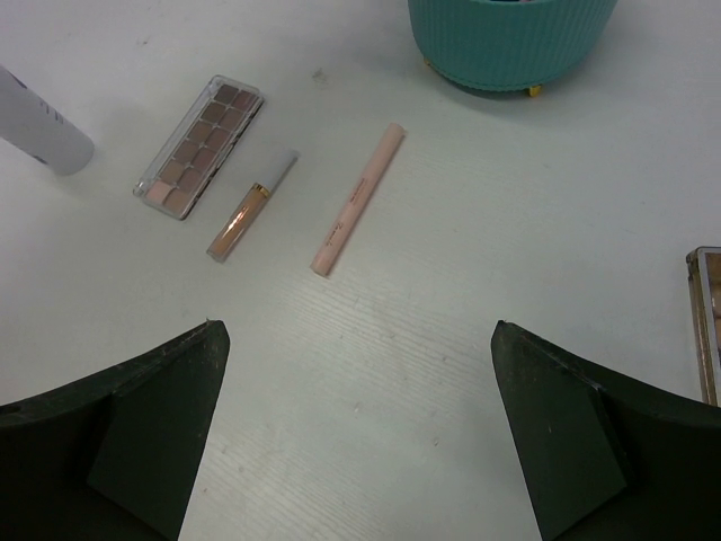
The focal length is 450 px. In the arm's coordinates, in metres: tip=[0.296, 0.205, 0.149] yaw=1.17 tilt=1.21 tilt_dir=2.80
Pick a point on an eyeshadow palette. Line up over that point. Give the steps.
Eyeshadow palette: at (199, 147)
Where the gripper would land: (397, 379)
Gap right in the image ≈ -0.160 m
Gap up in the image ≈ 0.192 m
Image right, in the arm's axes = (cos(yaw), sin(yaw)) = (cos(1.17), sin(1.17)) = (0.390, 0.921)
Image up, in the arm's axes = (-sin(yaw), cos(yaw)) = (-0.921, 0.390)
Move = gap right · image right + gap up · image up = -0.160 · (0.390, 0.921) + 0.192 · (-0.921, 0.390) = (-0.239, -0.072) m
Goal = tip + move = (0.296, 0.205) + (-0.239, -0.072) = (0.057, 0.133) m
Length of the move = √((-0.239)² + (-0.072)²) = 0.250 m
Lined up to begin with (within 0.02 m)? 0.250 ≥ 0.02, so no
